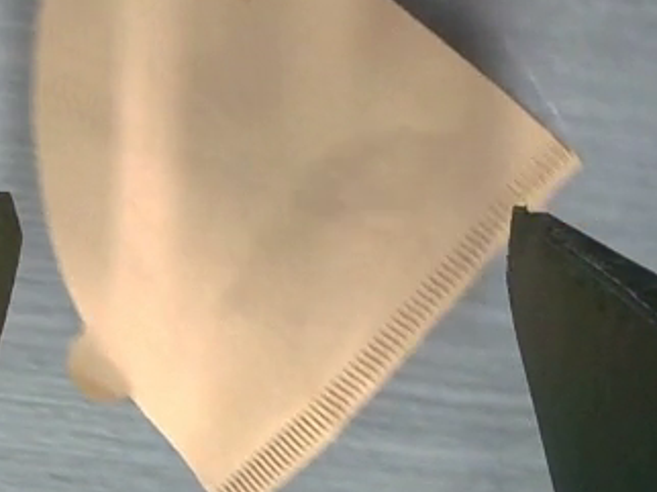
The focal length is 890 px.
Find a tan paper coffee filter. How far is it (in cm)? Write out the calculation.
Location: (290, 160)
Edge pixels: (40, 25), (415, 345)
Size in the image = √((415 - 40)² + (345 - 25)²) = 493 px
Actual size ≈ 10.6 cm
Depth = focal length × actual size / size in the image = 890 × 10.6 / 493 = 19.1 cm
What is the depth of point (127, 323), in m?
0.199
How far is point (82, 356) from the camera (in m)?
0.203
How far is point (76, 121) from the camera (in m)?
0.186
